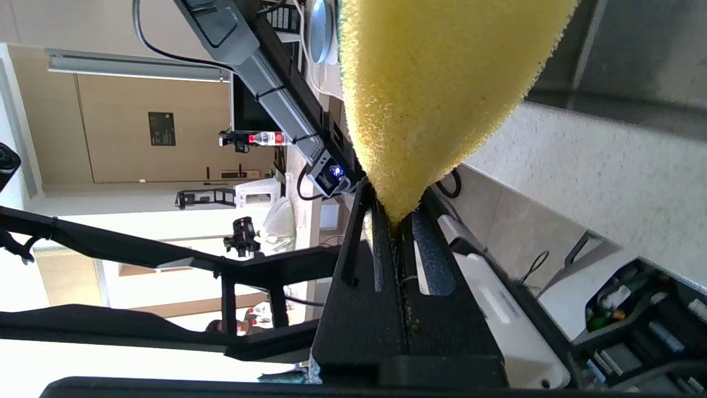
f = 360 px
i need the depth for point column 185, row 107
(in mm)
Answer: 3453 millimetres
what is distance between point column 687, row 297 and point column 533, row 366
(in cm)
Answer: 72.8 centimetres
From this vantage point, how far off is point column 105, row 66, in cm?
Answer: 169.5 centimetres
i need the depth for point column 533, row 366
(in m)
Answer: 0.385 metres
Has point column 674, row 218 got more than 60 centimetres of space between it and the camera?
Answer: Nope
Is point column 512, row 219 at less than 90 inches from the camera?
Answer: Yep
